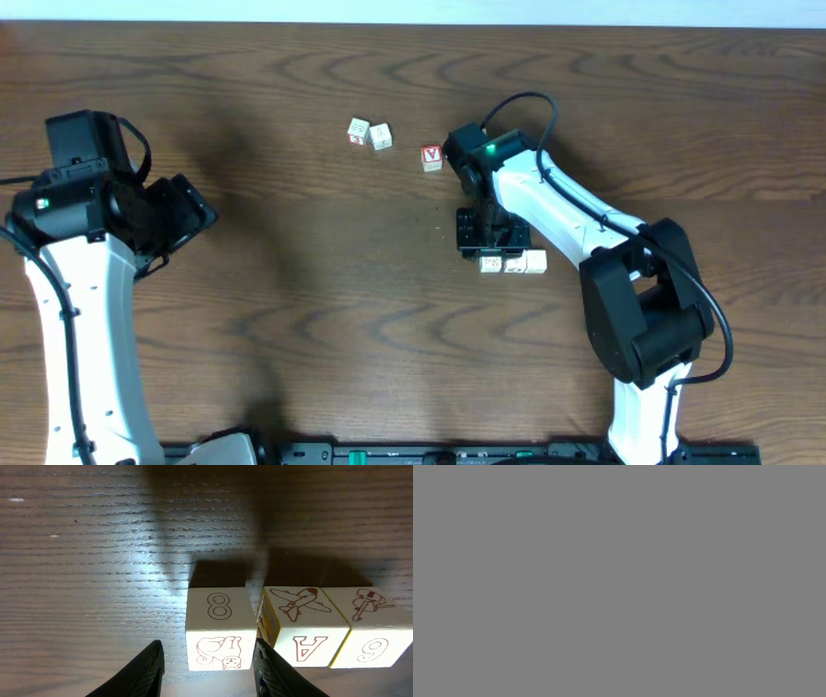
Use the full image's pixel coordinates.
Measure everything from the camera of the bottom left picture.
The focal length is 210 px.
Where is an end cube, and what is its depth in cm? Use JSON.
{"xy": [374, 627], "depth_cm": 8.8}
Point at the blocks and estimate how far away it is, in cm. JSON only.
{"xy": [219, 628], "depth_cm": 8.5}
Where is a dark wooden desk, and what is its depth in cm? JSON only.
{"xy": [97, 542], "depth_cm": 9.4}
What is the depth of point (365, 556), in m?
0.101
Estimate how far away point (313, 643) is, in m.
0.091
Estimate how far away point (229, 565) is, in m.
0.102
